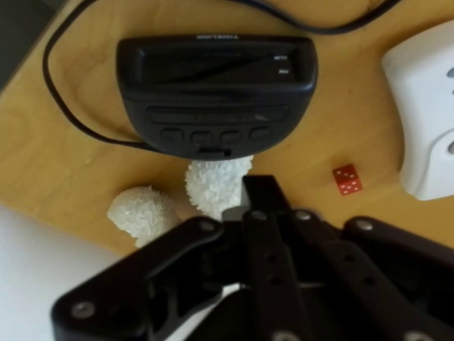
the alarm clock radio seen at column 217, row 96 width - 9.1 centimeters
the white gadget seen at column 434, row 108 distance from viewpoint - 19.3 centimeters
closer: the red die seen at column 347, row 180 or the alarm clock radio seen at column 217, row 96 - the alarm clock radio
